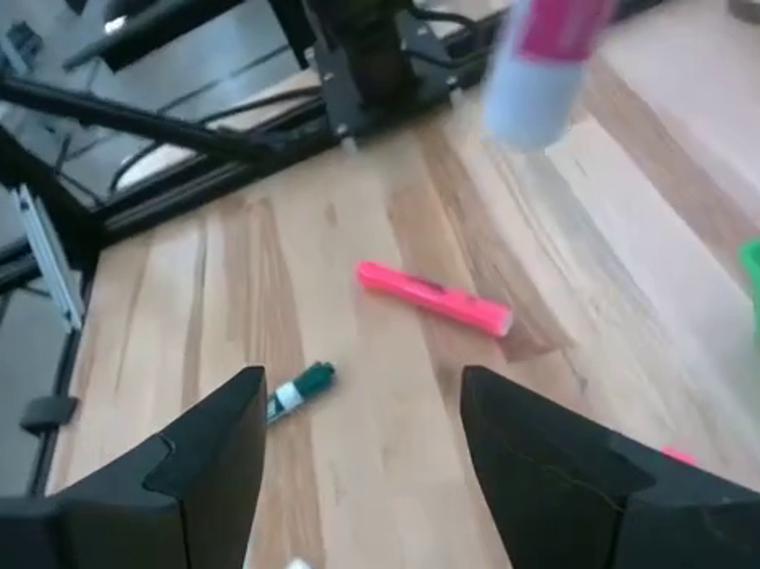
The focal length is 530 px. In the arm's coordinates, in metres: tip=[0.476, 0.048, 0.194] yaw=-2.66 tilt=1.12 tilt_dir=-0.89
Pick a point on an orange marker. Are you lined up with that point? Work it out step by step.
Orange marker: at (450, 301)
Spot straight below the gripper: below the image
Gap right in the image ~ 0.009 m
Gap up in the image ~ 0.161 m
Image right, in the arm's axes = (cos(yaw), sin(yaw)) = (cos(-2.66), sin(-2.66)) = (-0.886, -0.463)
Image up, in the arm's axes = (-sin(yaw), cos(yaw)) = (0.463, -0.886)
Move = gap right * image right + gap up * image up = 0.009 * (-0.886, -0.463) + 0.161 * (0.463, -0.886) = (0.067, -0.147) m
Target = tip + move = (0.476, 0.048) + (0.067, -0.147) = (0.543, -0.099) m
Length of the move = sqrt(0.067**2 + (-0.147)**2) = 0.162 m
Lined up (within 0.02 m)? 0.162 >= 0.02, so no
